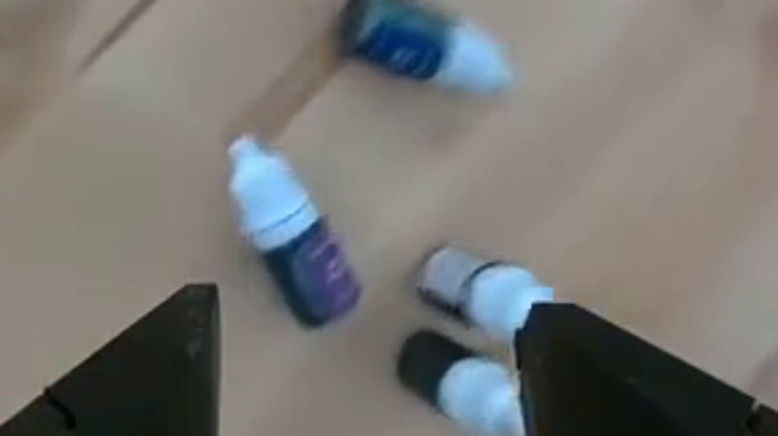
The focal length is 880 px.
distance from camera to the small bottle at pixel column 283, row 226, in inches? around 8.1 in
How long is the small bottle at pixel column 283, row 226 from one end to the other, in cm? around 4.9 cm
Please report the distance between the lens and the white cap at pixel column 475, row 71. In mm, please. around 220 mm
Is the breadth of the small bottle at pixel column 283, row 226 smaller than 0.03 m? yes
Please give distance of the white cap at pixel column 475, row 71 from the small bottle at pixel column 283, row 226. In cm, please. around 6.3 cm
